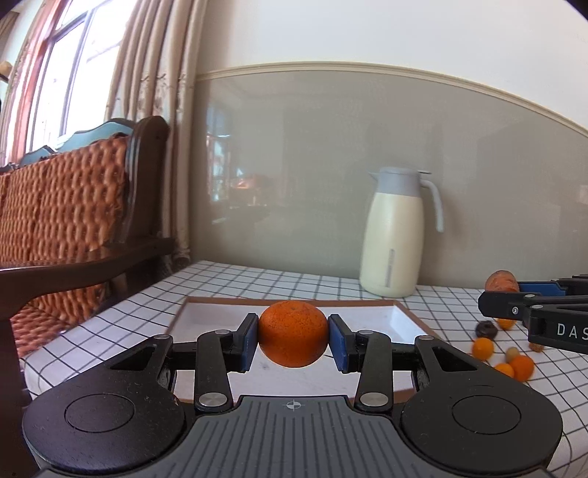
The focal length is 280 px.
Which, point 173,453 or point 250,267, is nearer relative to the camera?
point 173,453

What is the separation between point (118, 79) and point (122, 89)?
0.062m

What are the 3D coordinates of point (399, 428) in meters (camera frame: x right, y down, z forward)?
(0.024, 0.039, 0.050)

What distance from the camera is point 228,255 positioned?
0.769 metres

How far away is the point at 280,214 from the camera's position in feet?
2.357

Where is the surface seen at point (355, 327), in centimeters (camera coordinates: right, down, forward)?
(9.8, 11.6, 42.1)

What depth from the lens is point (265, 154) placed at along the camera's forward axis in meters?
0.694

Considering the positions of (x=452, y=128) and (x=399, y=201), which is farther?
(x=452, y=128)

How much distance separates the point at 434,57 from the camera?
552 millimetres

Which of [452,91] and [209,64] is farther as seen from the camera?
[209,64]

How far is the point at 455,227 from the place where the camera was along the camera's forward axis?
63.1cm

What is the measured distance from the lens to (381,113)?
61.4 centimetres

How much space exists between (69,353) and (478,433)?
0.413 m

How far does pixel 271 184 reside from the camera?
70.7 centimetres

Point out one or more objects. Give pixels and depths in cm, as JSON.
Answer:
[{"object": "wooden bench", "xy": [73, 205], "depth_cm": 59.4}, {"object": "white tray", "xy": [205, 313], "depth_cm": 38.8}, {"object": "cream jug", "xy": [391, 234], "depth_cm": 53.3}, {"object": "brown fruit", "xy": [499, 279], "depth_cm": 16.0}]

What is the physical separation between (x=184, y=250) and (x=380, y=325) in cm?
57.8

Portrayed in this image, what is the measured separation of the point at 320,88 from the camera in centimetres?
62.8

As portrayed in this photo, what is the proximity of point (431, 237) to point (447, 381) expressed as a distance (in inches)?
26.37
